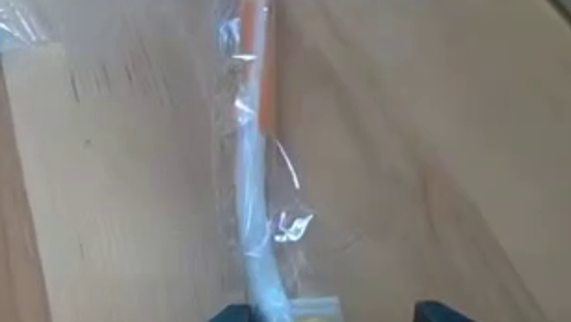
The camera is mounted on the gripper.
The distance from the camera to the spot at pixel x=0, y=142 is 5.5 inches.
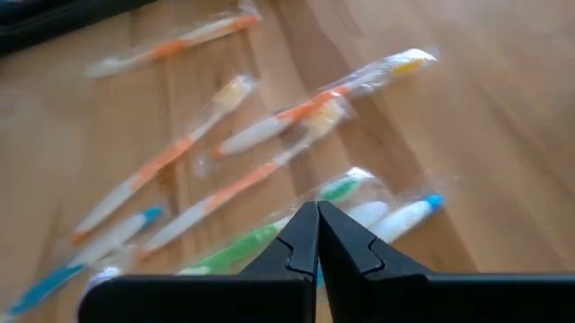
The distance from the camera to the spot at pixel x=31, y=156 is 10.6 inches.
